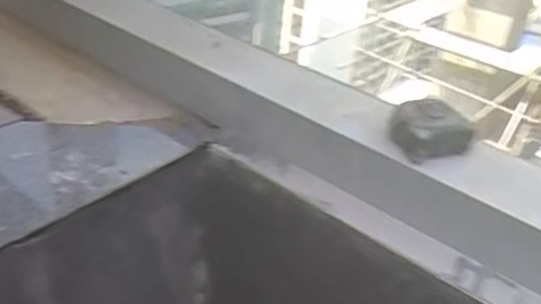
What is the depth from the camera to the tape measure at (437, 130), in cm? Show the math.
Opposite edges: (389, 130), (475, 130)
Real span parallel to the image plane ≈ 10.1 cm
Apparent span = 475 − 389 = 86 px
Focal length ≈ 560 px
Depth = focal length × real span ÷ apparent span = 560 × 10.1 ÷ 86 = 65.8 cm
